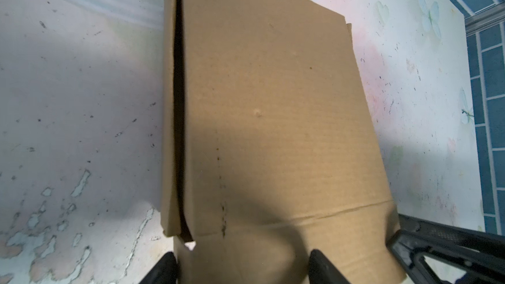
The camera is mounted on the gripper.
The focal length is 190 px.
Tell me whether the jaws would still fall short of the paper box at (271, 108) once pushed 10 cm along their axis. no
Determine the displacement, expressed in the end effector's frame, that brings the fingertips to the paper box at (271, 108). Go 0.02 m to the right, 0.06 m up and 0.05 m forward.
